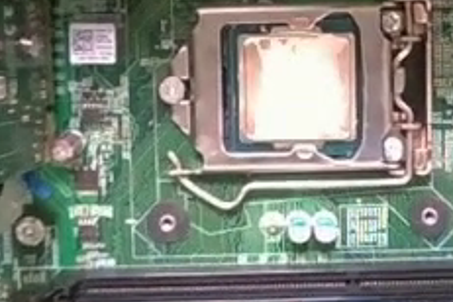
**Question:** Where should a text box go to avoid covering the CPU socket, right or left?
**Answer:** left

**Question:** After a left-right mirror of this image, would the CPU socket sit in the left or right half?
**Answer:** left

